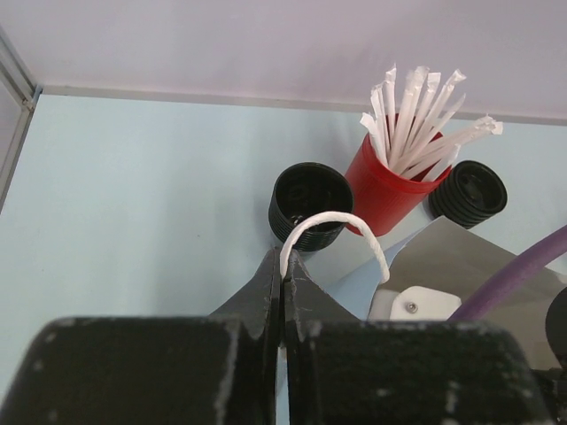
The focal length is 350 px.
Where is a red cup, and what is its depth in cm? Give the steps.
Position in the image: (384, 195)
Edges: (348, 169), (418, 204)
Span in the image = √((418 - 348)² + (204 - 169)²) = 78 px
Real span ≈ 10.0 cm
Depth = focal length · real span / span in the image = 350 · 10.0 / 78 = 44.9 cm
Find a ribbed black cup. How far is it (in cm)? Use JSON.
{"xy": [471, 195], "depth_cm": 51.5}
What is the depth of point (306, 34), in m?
0.511
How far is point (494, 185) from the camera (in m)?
0.516
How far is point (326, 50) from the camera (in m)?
0.540
